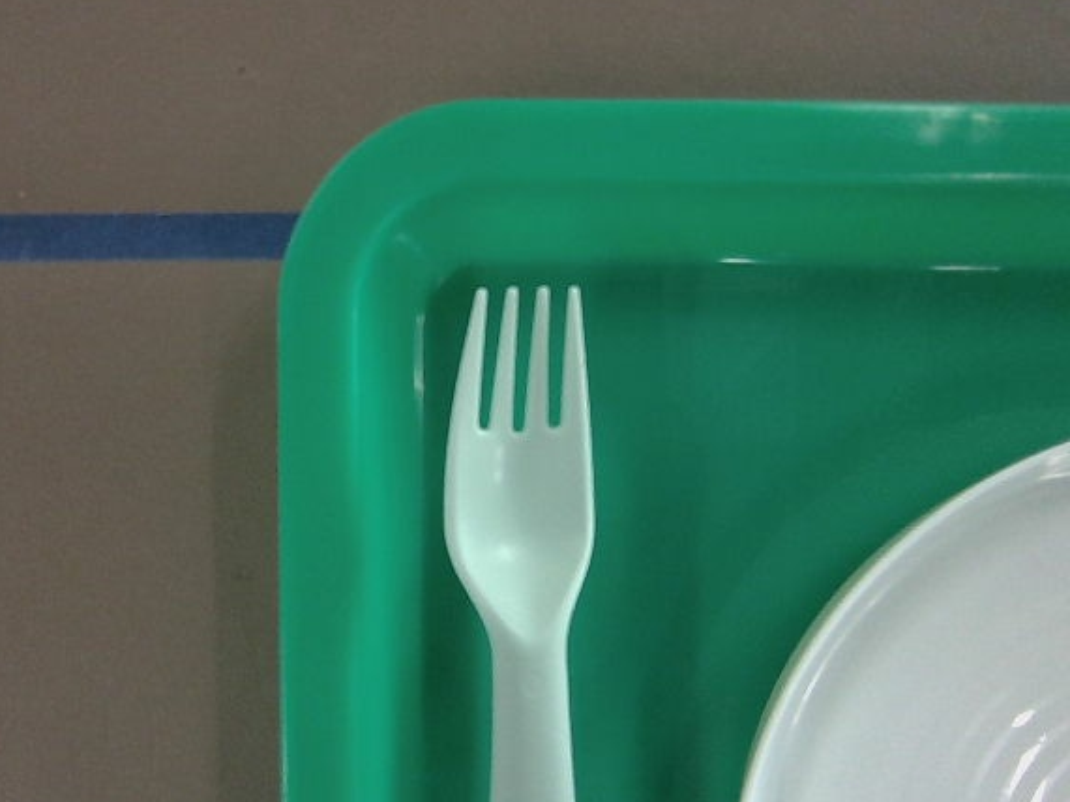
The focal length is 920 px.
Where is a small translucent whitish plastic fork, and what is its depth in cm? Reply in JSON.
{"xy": [518, 482], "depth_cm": 16.4}
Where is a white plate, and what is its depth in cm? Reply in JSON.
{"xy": [913, 750], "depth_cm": 18.2}
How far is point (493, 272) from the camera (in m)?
0.179
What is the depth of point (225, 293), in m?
0.187
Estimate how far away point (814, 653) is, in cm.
17.7
